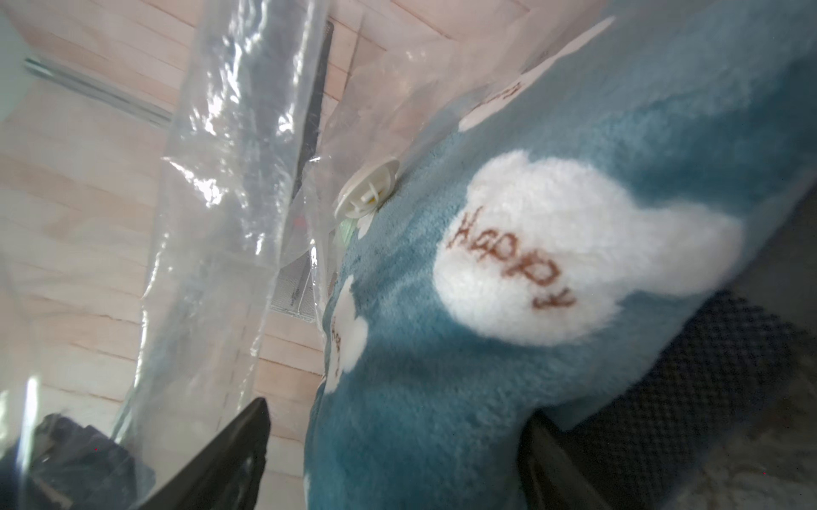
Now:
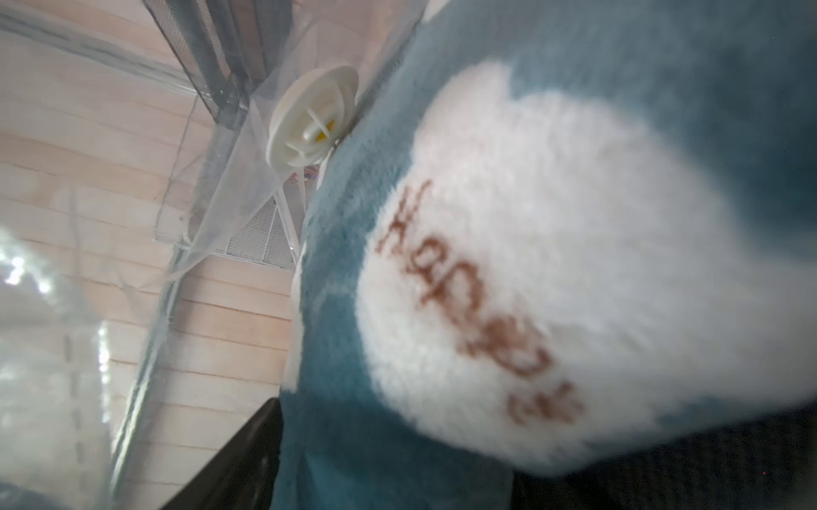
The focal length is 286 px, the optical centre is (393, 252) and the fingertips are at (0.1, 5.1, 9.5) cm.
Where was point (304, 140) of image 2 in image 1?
[361, 201]
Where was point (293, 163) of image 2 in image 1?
[349, 215]
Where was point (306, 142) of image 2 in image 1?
[362, 202]
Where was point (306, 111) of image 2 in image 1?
[368, 184]
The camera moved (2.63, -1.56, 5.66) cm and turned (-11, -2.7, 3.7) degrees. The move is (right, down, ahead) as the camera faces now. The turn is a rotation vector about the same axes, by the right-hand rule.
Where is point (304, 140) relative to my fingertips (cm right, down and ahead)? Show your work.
Match in image 1: (361, 201)
Lens distortion: small
Corrected for the turn = (361, 201) rotated by (11, 2.7, -3.7) degrees = (368, 144)
Shift in x = 368 - 304 = 64 px
Pixels from centre = 368 - 393 = -25 px
Depth = (focal length * move right - pixels from centre * move ahead) / shift = (286 * 2.63 - (-25) * 5.66) / 64 = (752.18 - (-141.5)) / 64 = 893.68 / 64 = 14.0 cm
Right of the camera ≈ -4.4 cm
Down from the camera ≈ -5.1 cm
Offset = (right, down, depth) - fingertips = (-4.4, -5.1, 14.0) - (0.1, 5.1, 9.5) = (-4.5, -10.2, 4.5) cm
If I closed now, would that point be between the fingertips? no
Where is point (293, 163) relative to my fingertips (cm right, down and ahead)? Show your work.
Match in image 1: (349, 215)
Lens distortion: small
Corrected for the turn = (349, 215) rotated by (11, 2.7, -3.7) degrees = (357, 160)
Shift in x = 357 - 293 = 64 px
Pixels from centre = 357 - 393 = -36 px
Depth = (focal length * move right - pixels from centre * move ahead) / shift = (286 * 2.63 - (-36) * 5.66) / 64 = (752.18 - (-203.76)) / 64 = 955.94 / 64 = 14.9 cm
Right of the camera ≈ -5.2 cm
Down from the camera ≈ -4.3 cm
Offset = (right, down, depth) - fingertips = (-5.2, -4.3, 14.9) - (0.1, 5.1, 9.5) = (-5.3, -9.4, 5.4) cm
If I closed now, would that point be between the fingertips? no
